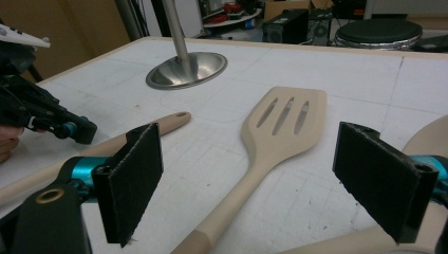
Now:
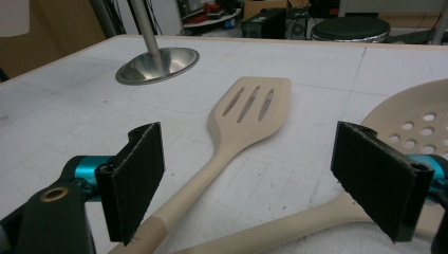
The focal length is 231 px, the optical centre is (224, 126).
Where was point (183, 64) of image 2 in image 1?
[211, 70]
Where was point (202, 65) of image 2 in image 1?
[230, 71]
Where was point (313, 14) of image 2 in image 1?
[336, 14]
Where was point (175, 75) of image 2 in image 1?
[204, 81]
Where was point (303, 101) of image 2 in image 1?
[338, 113]
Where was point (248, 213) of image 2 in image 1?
[288, 230]
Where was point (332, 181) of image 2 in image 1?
hidden
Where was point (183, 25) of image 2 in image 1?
[203, 25]
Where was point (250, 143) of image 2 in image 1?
[287, 157]
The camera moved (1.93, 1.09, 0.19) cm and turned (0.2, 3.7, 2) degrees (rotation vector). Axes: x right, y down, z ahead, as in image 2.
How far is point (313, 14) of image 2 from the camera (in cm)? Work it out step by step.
In image 1: (336, 14)
Lens distortion: small
With the camera's turn undone = (336, 14) rotated by (-0.2, -3.7, -2) degrees = (314, 15)
Parallax in x = 314 - 313 = 1 px, too small to triangulate
Depth: about 266.6 cm
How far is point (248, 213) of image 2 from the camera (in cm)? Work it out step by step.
In image 1: (288, 230)
Lens distortion: small
With the camera's turn undone = (288, 230) rotated by (-0.2, -3.7, -2) degrees = (276, 227)
Parallax in x = 276 - 248 = 28 px
Pixels from centre = 276 - 224 = 52 px
Depth = (focal length * move right - pixels from centre * move ahead) / parallax = (231 * 1.93 - 52 * 0.19) / 28 = (445.83 - 9.88) / 28 = 435.95 / 28 = 15.6 cm
